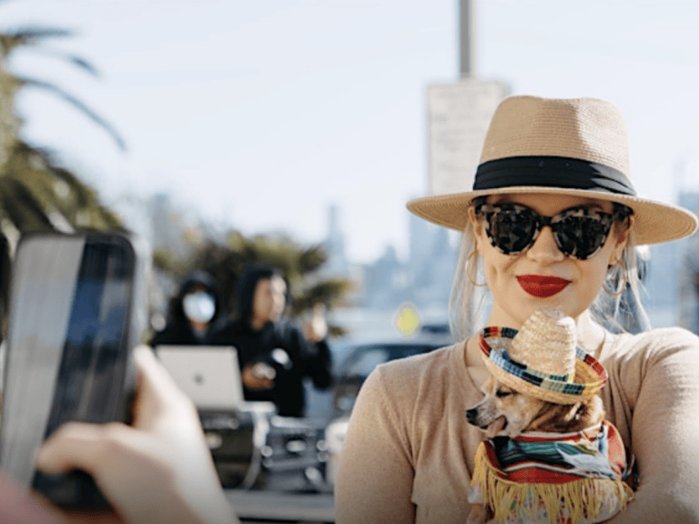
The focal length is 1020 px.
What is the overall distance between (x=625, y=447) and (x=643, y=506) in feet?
0.51

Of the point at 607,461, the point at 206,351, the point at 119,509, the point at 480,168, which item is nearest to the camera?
the point at 119,509

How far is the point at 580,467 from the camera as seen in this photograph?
56.1 inches

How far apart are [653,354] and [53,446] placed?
4.37 ft

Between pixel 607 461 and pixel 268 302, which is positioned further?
pixel 268 302

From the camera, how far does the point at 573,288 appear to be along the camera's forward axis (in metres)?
1.71

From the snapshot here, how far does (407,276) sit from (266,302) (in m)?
19.0

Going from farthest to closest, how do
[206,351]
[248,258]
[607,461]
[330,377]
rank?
[248,258]
[330,377]
[206,351]
[607,461]

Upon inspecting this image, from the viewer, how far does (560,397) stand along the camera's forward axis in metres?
1.42

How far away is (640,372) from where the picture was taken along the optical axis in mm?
1660

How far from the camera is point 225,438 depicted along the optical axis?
596 cm

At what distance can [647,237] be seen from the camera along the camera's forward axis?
78.5 inches

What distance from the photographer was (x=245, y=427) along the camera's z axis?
5925 millimetres

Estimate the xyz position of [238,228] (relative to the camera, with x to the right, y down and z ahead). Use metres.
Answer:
(-2.35, -0.70, 21.65)

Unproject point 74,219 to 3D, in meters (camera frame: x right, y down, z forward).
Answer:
(-4.35, -0.67, 16.34)

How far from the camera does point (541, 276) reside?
170 cm

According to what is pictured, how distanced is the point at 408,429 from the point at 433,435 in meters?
0.04

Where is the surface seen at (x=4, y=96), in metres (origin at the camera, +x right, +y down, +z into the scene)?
(-5.41, -2.59, 16.23)

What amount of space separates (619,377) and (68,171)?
50.9ft

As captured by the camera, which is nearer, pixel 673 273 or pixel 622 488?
pixel 622 488

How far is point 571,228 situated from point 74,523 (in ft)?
4.31

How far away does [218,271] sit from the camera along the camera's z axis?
20.9 metres
